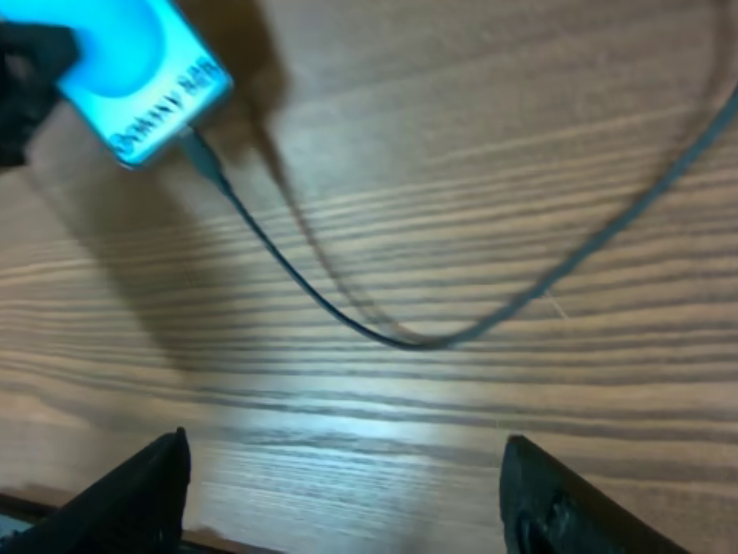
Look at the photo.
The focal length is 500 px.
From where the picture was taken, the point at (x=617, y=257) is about 20.0cm away.
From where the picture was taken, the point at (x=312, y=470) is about 29.1cm away.
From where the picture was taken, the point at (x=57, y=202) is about 34.5cm away.
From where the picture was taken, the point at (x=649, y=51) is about 18.3cm away.
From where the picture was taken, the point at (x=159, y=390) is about 33.7cm away.
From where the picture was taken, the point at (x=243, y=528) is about 32.8cm away.
